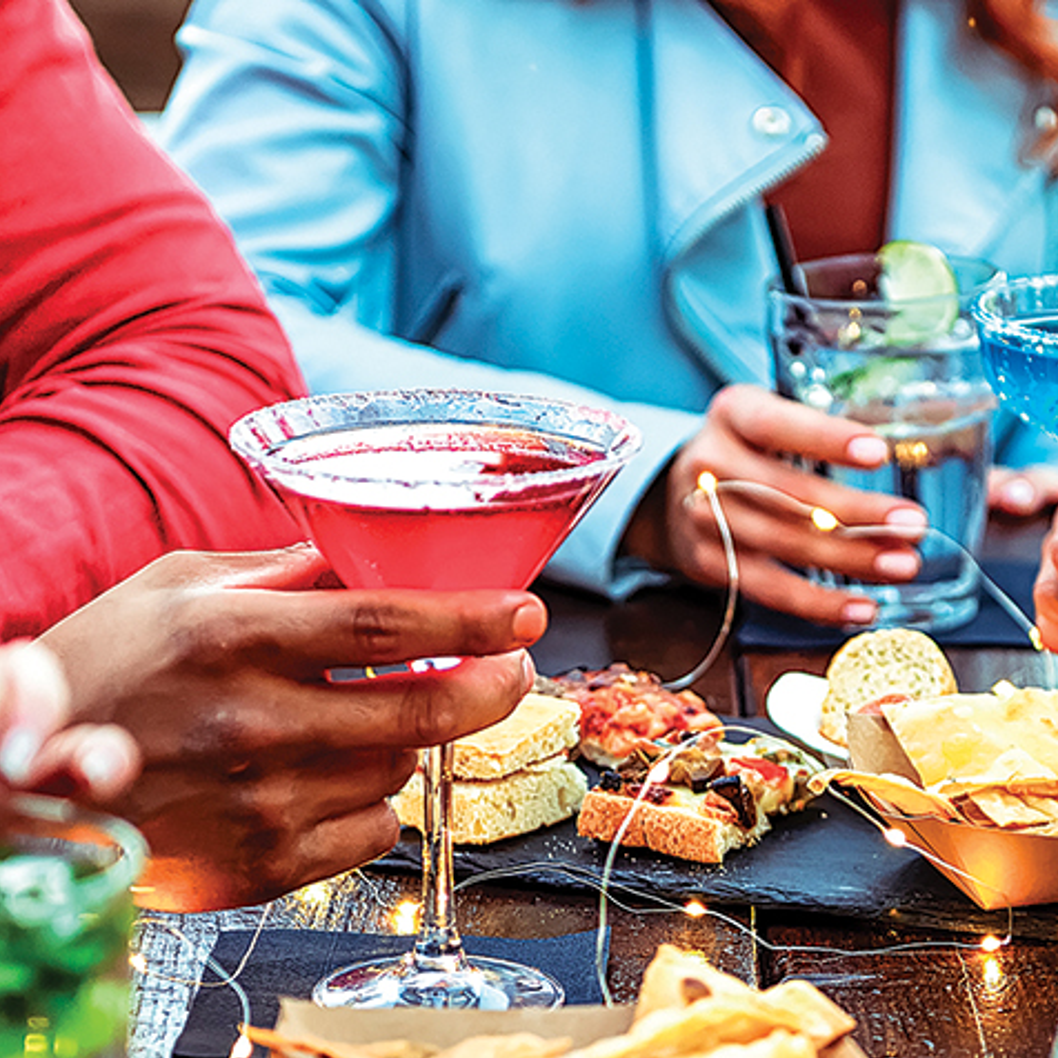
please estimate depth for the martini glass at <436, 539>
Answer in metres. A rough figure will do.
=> 1.04 m
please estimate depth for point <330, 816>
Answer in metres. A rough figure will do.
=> 1.10 m
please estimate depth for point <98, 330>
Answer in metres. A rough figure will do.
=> 1.45 m
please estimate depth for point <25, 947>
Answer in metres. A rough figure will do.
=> 0.76 m
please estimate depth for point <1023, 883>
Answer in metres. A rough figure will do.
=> 1.13 m
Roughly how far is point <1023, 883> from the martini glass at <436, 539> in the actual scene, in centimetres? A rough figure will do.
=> 21 cm
